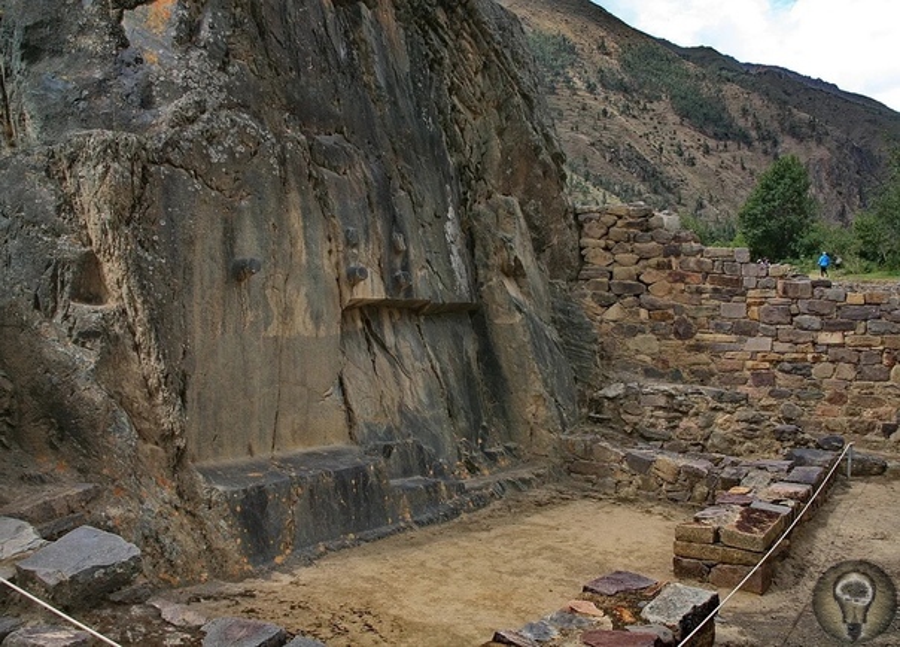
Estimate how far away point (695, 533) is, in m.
6.973
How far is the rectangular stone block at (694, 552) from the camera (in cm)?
696.5
